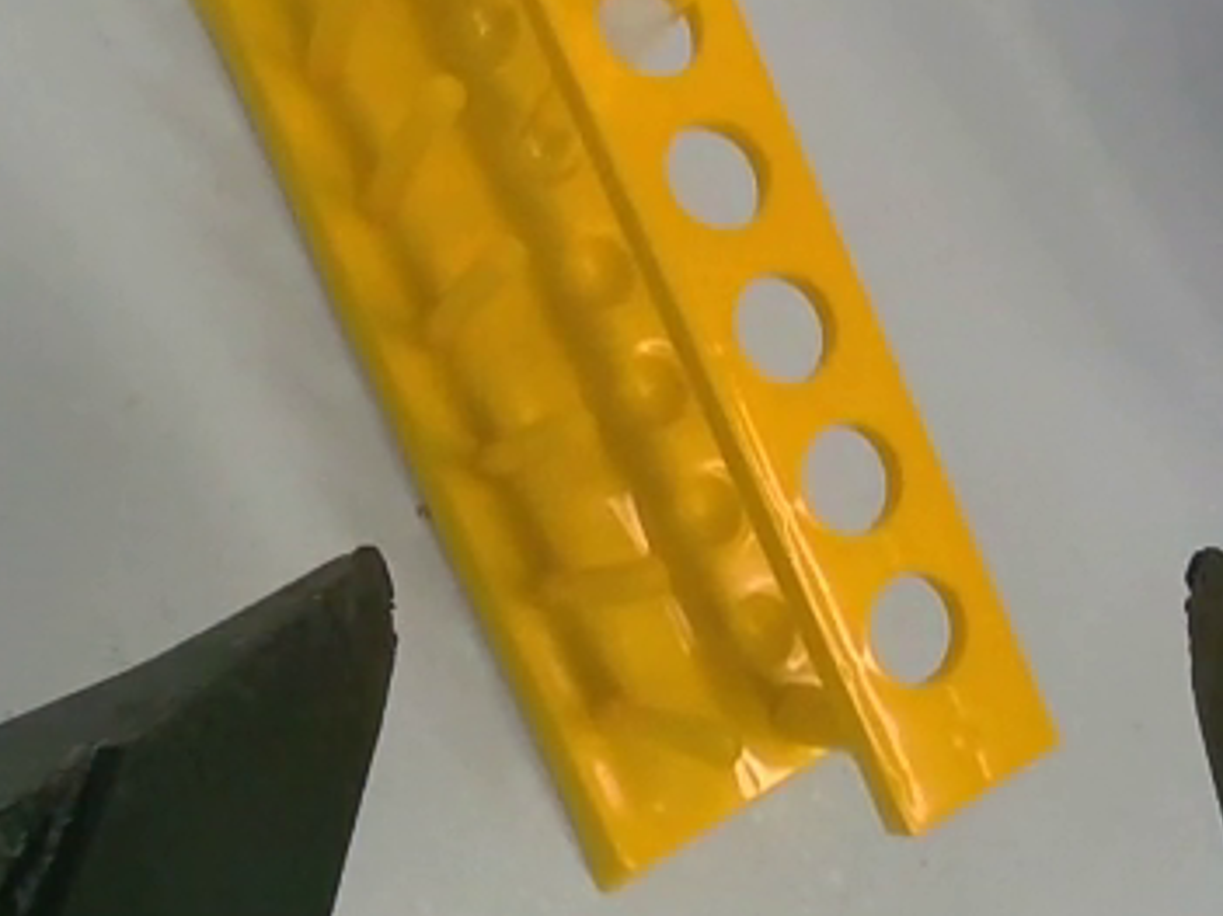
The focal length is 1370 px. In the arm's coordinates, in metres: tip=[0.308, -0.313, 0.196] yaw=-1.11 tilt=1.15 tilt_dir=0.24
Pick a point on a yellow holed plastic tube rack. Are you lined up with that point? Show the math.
Yellow holed plastic tube rack: pixel (534, 304)
Where the gripper would land if lowered straight down: (452, 656)
Offset right in the image ≈ 0.010 m
Offset up in the image ≈ 0.079 m
Image right, in the arm's axes = (cos(yaw), sin(yaw)) = (cos(-1.11), sin(-1.11)) = (0.445, -0.896)
Image up, in the arm's axes = (-sin(yaw), cos(yaw)) = (0.896, 0.445)
Move = offset right · image right + offset up · image up = 0.010 · (0.445, -0.896) + 0.079 · (0.896, 0.445) = (0.075, 0.026) m
Goal = tip + move = (0.308, -0.313) + (0.075, 0.026) = (0.383, -0.287) m
Length of the move = √(0.075² + 0.026²) = 0.079 m
Lined up (within 0.02 m)? 0.079 ≥ 0.02, so no
